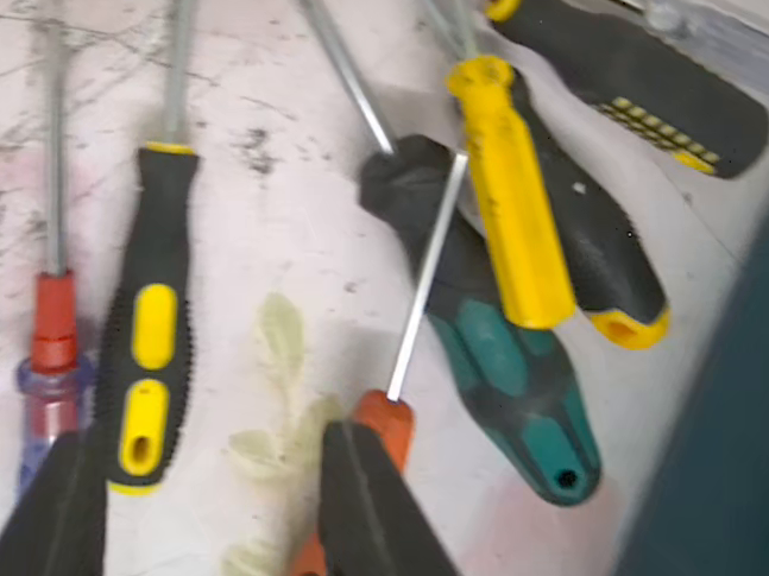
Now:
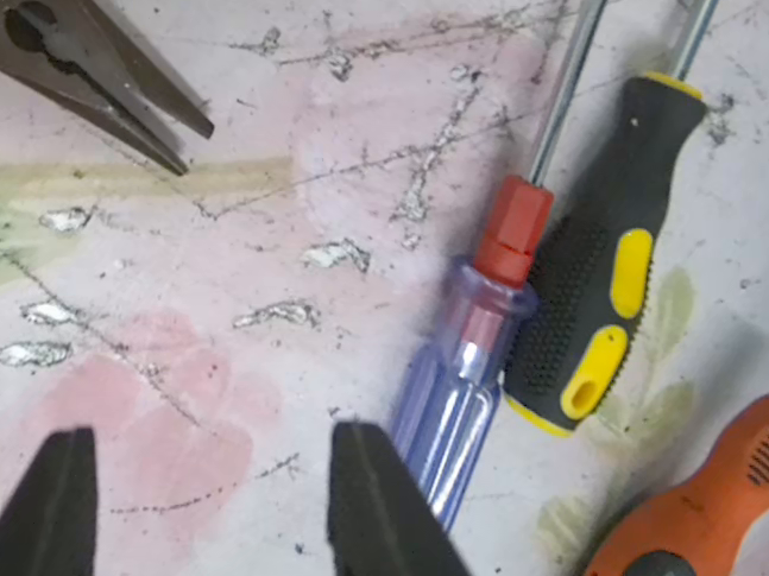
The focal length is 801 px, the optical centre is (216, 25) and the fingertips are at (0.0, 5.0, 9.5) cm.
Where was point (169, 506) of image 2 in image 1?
out of view
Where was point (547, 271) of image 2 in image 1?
[104, 345]
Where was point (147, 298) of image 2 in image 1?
out of view
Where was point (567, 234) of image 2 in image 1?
[112, 306]
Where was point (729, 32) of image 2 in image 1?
[233, 77]
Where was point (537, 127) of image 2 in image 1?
[72, 219]
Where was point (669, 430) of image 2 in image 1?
[321, 448]
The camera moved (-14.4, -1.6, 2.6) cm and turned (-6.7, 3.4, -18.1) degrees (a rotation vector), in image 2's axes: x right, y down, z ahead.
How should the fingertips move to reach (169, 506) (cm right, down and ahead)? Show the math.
In image 1: out of view, so can't triangulate
Depth by eye ~ 19.4 cm
Right of the camera ~ -1.1 cm
Down from the camera ~ 10.9 cm
From the fingertips = (right, down, depth) - fingertips = (-1.1, 10.9, 19.4) - (0.0, 5.0, 9.5) = (-1.1, 5.9, 9.9) cm
Between the fingers? no
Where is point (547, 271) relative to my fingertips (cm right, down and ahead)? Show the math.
In image 1: (104, 345)
Lens distortion: small
With the camera's turn undone = (104, 345) rotated by (6.7, -3.4, 18.1) degrees = (-17, 190)
Parallax in x = -17 - 547 = -564 px
Pixels from centre = -17 - 216 = -233 px
Depth = (focal length * move right - pixels from centre * move ahead) / parallax = (801 * (-14.4) - (-233) * 2.6) / (-564) = (-11534.4 - (-605.8)) / (-564) = -10928.6 / (-564) = 19.4 cm
Right of the camera ~ 8.0 cm
Down from the camera ~ 5.6 cm
From the fingertips = (right, down, depth) - fingertips = (8.0, 5.6, 19.4) - (0.0, 5.0, 9.5) = (8.0, 0.6, 9.9) cm
Between the fingers? no
